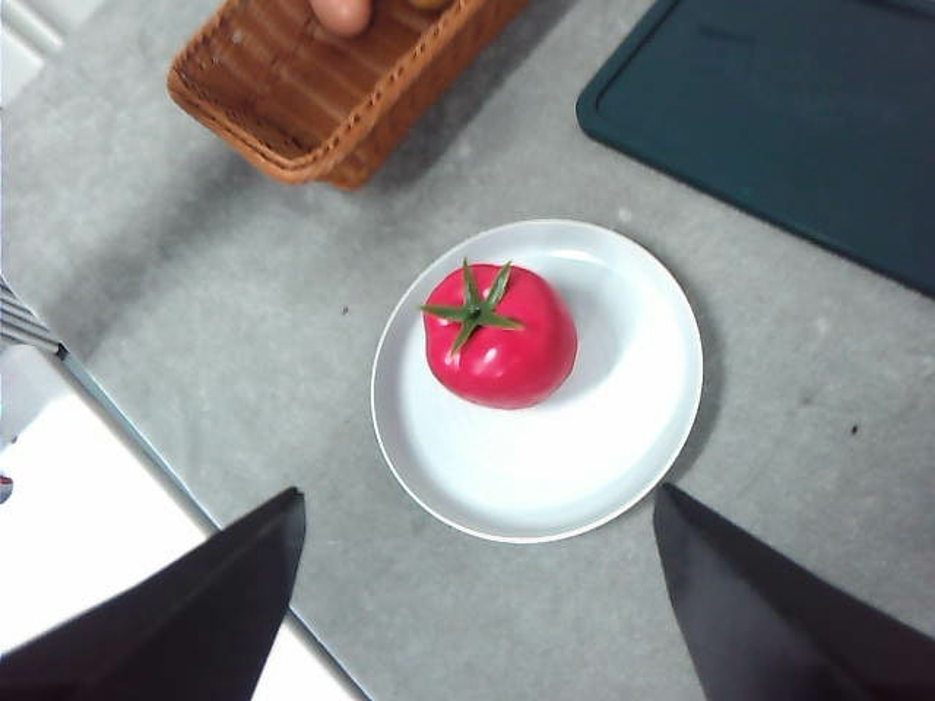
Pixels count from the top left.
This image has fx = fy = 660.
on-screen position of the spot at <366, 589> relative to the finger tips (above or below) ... below
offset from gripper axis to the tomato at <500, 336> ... right by 1.0 centimeters and down by 4.0 centimeters
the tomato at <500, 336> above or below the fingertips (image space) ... above
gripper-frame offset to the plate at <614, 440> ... right by 7.0 centimeters, down by 9.7 centimeters and forward by 19.9 centimeters
